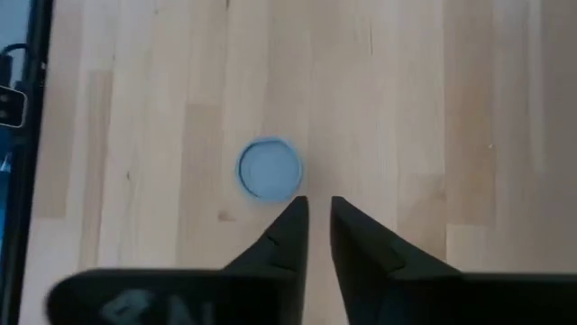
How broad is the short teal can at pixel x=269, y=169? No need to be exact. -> 7 centimeters.
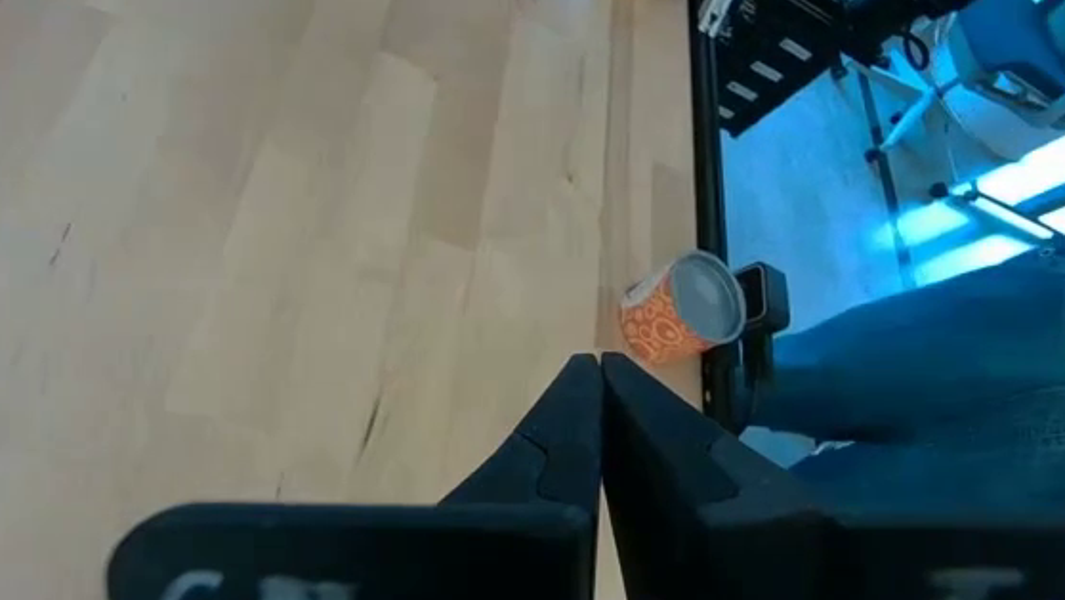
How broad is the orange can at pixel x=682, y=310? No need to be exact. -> 6 centimeters.
